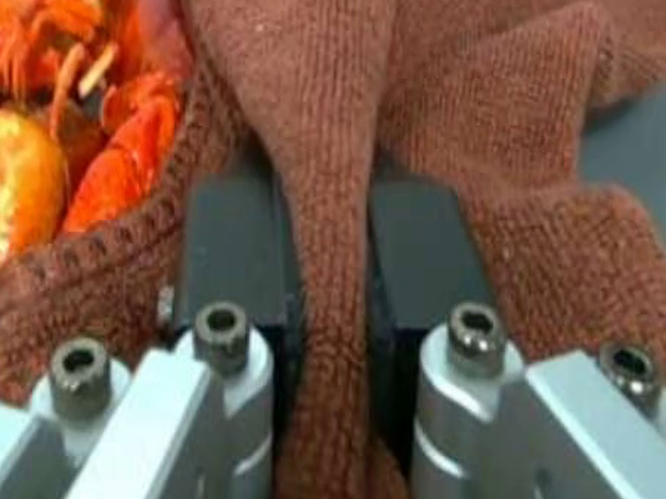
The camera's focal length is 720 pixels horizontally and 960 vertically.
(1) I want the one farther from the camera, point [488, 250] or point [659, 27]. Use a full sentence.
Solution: Ranking point [488, 250] and point [659, 27] by depth, the farther comes out as point [659, 27].
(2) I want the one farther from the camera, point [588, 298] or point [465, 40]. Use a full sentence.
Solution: Ranking point [588, 298] and point [465, 40] by depth, the farther comes out as point [465, 40].
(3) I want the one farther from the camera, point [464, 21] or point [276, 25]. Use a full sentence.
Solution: Ranking point [464, 21] and point [276, 25] by depth, the farther comes out as point [464, 21].
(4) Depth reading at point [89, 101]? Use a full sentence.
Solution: The estimated depth of point [89, 101] from the camera is 14.6 centimeters.
